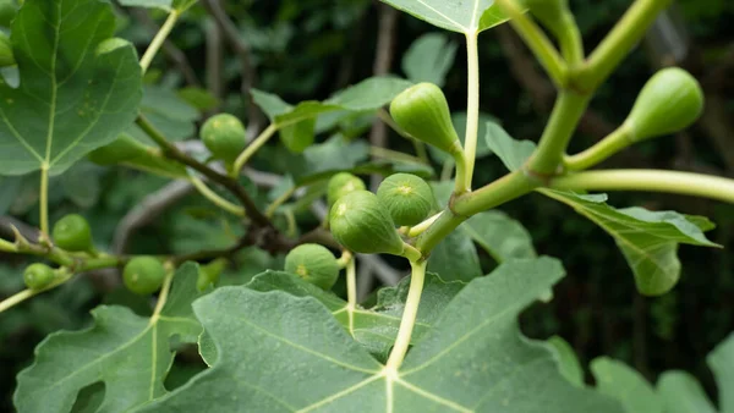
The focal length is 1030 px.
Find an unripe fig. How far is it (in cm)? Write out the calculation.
Pixel: (666, 105)
Edges: (629, 136), (695, 80)
Size in the image = sqrt((695 - 629)**2 + (136 - 80)**2) = 87 px
Physical size ~ 2.9 cm
Depth = focal length * physical size / size in the image = 1030 * 2.9 / 87 = 34.3 cm
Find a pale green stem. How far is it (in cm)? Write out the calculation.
Pixel: (470, 114)
Edges: (466, 191), (475, 32)
Size in the image = sqrt((475 - 466)**2 + (191 - 32)**2) = 159 px
Physical size ~ 6.6 cm
Depth = focal length * physical size / size in the image = 1030 * 6.6 / 159 = 42.8 cm
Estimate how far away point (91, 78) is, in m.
0.494
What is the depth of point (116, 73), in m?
0.487
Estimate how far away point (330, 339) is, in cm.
38.4
